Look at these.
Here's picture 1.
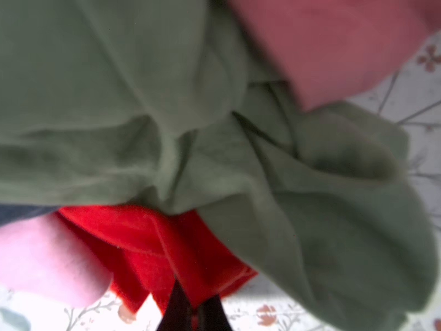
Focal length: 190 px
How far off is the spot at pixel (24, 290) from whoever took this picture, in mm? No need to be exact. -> 68 mm.
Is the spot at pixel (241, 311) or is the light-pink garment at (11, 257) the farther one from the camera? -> The spot at pixel (241, 311).
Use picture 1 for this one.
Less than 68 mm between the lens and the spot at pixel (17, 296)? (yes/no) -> No.
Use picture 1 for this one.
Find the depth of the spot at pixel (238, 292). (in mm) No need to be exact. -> 109 mm.
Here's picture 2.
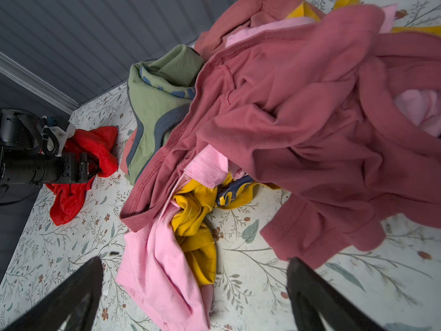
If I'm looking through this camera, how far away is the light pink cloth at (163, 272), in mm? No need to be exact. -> 234 mm.
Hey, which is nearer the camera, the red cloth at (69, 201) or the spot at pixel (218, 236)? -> The spot at pixel (218, 236).
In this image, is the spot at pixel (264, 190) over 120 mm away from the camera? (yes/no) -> Yes.
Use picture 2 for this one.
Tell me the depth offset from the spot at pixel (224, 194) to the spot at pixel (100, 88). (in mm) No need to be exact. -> 444 mm.
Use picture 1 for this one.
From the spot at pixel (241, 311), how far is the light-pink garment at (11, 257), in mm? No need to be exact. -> 112 mm.
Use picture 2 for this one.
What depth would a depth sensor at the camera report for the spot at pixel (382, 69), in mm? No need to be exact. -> 178 mm.
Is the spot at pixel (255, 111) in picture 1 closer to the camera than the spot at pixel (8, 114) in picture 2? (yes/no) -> Yes.
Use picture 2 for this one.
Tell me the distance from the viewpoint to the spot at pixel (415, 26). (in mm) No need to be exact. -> 271 mm.
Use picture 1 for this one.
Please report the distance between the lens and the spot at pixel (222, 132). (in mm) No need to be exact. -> 63 mm.
